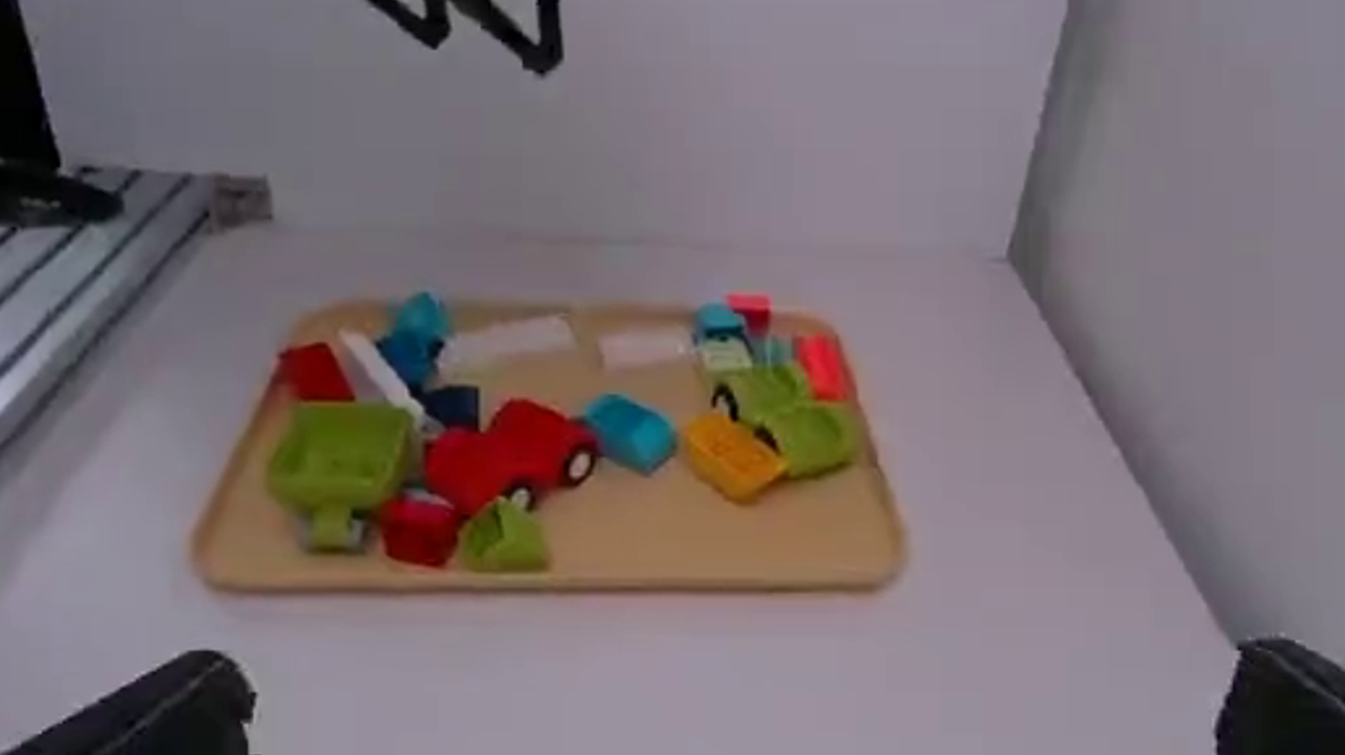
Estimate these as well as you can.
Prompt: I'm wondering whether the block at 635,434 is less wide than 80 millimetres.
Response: Yes.

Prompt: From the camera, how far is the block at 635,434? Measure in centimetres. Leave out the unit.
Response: 61.2

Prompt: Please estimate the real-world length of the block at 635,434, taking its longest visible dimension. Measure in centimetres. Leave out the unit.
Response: 5.8

